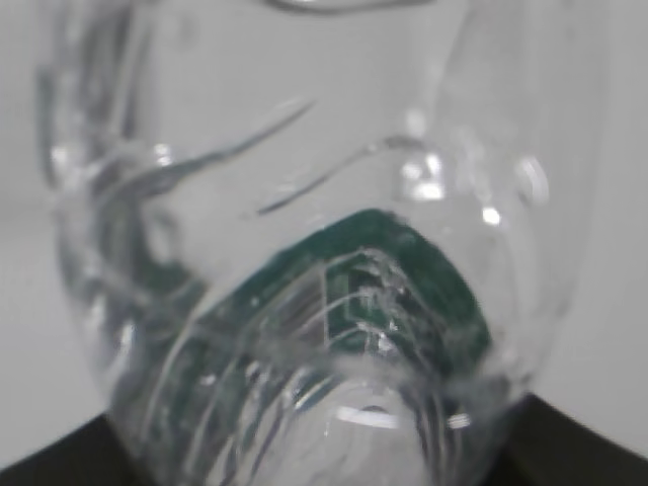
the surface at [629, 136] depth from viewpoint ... 39cm
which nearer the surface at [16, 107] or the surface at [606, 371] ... the surface at [16, 107]
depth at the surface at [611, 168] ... 39cm
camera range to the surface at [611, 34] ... 41cm
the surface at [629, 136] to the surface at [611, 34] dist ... 9cm
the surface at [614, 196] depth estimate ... 39cm
